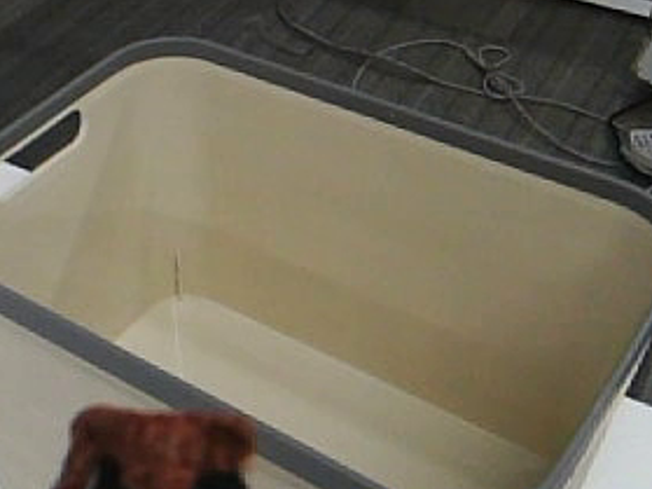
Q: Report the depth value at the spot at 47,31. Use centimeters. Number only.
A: 271.1
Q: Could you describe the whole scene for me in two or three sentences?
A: A cream basket with a grey rim and a cut-out handle fills most of the view, and nothing is inside it. Behind it, a thin cable lies loosely looped on a dark, wood-like floor. At the bottom edge, a blurry reddish-brown object pokes into view in front of the basket.
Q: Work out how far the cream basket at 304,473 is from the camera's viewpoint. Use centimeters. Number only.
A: 49.9
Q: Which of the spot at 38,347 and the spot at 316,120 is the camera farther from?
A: spot at 316,120
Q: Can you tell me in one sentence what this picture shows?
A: An empty cream-coloured plastic basket with a grey rim is seen from above, with a dark floor and a loose cable behind it.
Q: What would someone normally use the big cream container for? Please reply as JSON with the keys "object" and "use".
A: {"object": "cream basket", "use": "storing or carrying household items"}
